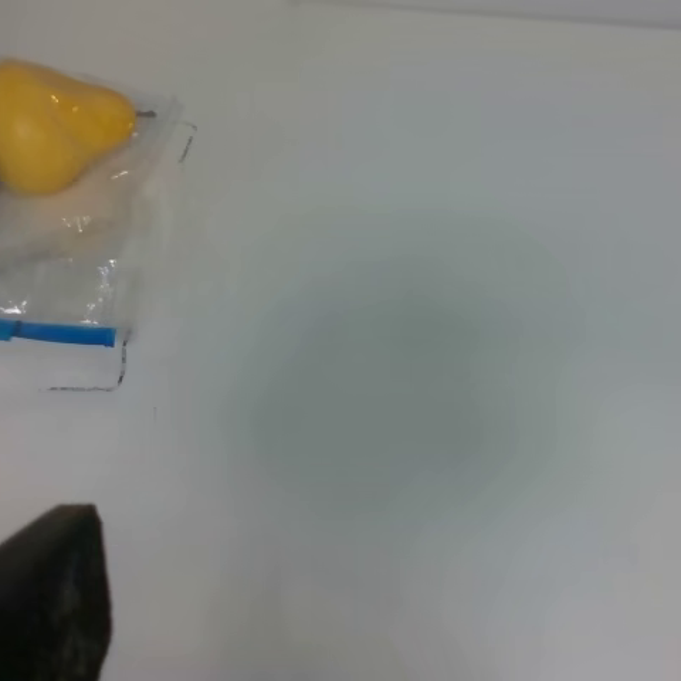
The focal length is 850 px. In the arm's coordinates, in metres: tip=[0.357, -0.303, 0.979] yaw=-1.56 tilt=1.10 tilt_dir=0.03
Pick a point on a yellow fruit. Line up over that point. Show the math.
Yellow fruit: at (44, 124)
Spot straight below the gripper: below the picture
Offset right in the picture ≈ -0.203 m
Offset up in the picture ≈ 0.356 m
Picture right, in the arm's axes = (cos(yaw), sin(yaw)) = (cos(-1.56), sin(-1.56)) = (0.011, -1.000)
Picture up, in the arm's axes = (-sin(yaw), cos(yaw)) = (1.000, 0.011)
Move = offset right * picture right + offset up * picture up = -0.203 * (0.011, -1.000) + 0.356 * (1.000, 0.011) = (0.354, 0.207) m
Target = tip + move = (0.357, -0.303) + (0.354, 0.207) = (0.711, -0.096) m
Distance to move = sqrt(0.354^2 + 0.207^2) = 0.410 m
Lined up before the move (within 0.02 m)? 0.410 >= 0.02, so no
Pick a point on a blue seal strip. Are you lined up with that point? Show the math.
Blue seal strip: at (19, 329)
Spot straight below the gripper: below the picture
Offset right in the picture ≈ -0.194 m
Offset up in the picture ≈ 0.228 m
Picture right, in the arm's axes = (cos(yaw), sin(yaw)) = (cos(-1.56), sin(-1.56)) = (0.011, -1.000)
Picture up, in the arm's axes = (-sin(yaw), cos(yaw)) = (1.000, 0.011)
Move = offset right * picture right + offset up * picture up = -0.194 * (0.011, -1.000) + 0.228 * (1.000, 0.011) = (0.226, 0.197) m
Target = tip + move = (0.357, -0.303) + (0.226, 0.197) = (0.583, -0.106) m
Distance to move = sqrt(0.226^2 + 0.197^2) = 0.300 m
Lined up (within 0.02 m)? 0.300 >= 0.02, so no
